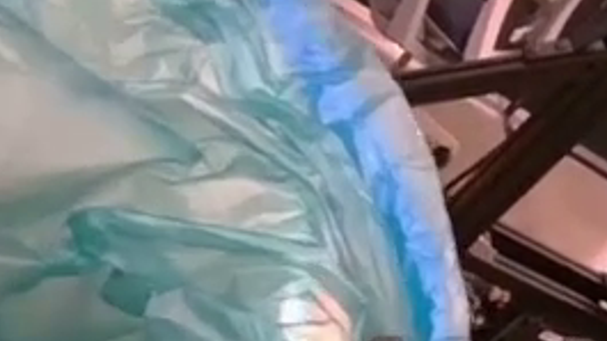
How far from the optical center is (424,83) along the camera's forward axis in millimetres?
549

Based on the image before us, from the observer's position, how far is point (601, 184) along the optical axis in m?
2.82

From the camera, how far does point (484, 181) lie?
0.61 meters

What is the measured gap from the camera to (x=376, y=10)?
178.4 cm

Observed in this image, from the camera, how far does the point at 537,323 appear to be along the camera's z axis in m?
0.69

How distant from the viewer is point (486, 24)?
1586 millimetres

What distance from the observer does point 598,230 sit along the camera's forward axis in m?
2.54

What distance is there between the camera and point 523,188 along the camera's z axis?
0.59m

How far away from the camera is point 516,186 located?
59.5 cm
